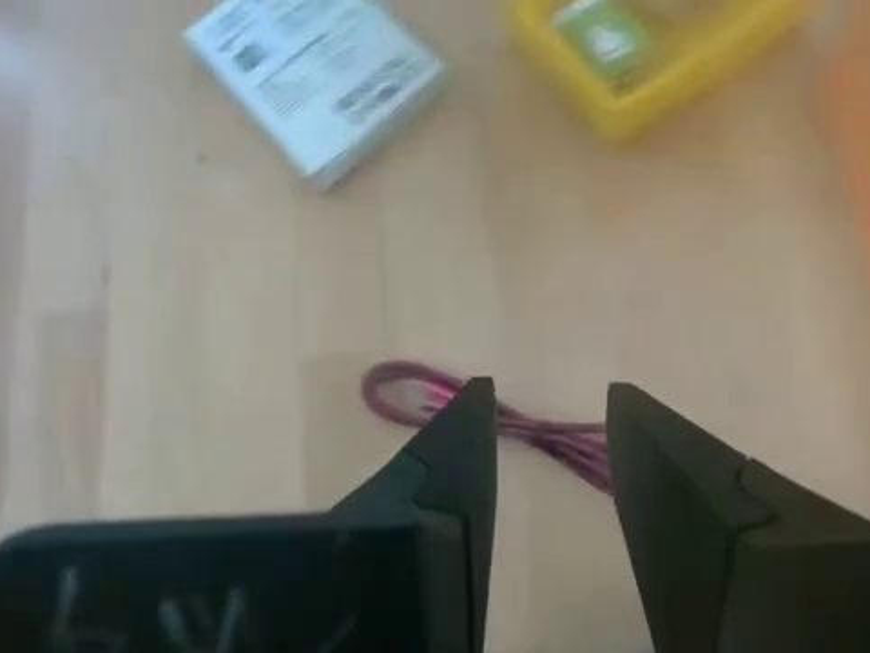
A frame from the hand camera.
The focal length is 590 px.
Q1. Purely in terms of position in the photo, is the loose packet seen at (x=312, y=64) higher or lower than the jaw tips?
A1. The loose packet seen at (x=312, y=64) is higher in the photo.

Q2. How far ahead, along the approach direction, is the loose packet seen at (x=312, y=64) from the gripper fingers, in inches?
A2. 8.6in more.

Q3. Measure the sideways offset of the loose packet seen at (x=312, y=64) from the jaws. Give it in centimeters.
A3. Approximately 10.4cm to the left.

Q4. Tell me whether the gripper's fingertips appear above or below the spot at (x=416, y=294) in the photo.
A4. In the photo, the gripper's fingertips are below the spot at (x=416, y=294).

